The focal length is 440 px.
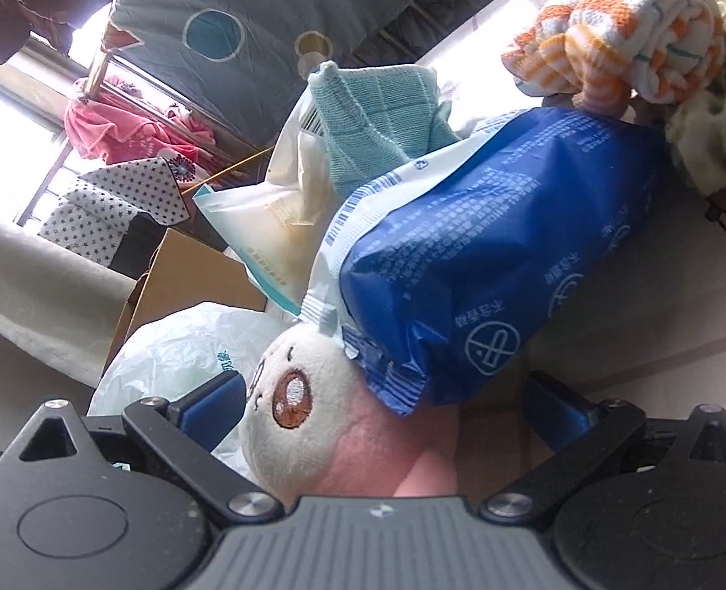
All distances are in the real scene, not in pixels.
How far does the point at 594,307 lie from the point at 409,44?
138.5 centimetres

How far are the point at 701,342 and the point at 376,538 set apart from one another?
117 millimetres

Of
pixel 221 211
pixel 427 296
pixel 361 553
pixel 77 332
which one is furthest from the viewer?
pixel 77 332

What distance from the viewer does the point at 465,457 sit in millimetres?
164

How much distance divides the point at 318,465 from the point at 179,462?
0.225 feet

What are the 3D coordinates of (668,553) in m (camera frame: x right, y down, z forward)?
(0.040, 0.035, 0.040)

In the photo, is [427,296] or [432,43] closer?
[427,296]

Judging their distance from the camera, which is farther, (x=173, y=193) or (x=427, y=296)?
(x=173, y=193)

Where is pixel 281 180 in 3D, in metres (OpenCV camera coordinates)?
(-0.044, -0.062, 0.231)

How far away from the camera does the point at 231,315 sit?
0.243 m

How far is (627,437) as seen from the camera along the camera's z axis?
72mm

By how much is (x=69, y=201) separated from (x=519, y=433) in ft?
4.232

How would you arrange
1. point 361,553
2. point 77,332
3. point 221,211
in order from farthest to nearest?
point 77,332 > point 221,211 > point 361,553

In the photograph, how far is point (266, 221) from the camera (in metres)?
0.228

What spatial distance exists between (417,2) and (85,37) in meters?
1.500

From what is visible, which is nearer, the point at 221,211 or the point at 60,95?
the point at 221,211

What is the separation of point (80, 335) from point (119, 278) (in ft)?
0.561

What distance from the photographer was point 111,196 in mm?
1065

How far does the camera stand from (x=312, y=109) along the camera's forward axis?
21.5 centimetres

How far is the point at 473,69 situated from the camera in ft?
0.881

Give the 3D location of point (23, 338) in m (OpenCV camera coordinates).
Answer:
(-0.703, 0.098, 0.709)

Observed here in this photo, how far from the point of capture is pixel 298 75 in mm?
1350

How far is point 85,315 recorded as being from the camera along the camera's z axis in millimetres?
870
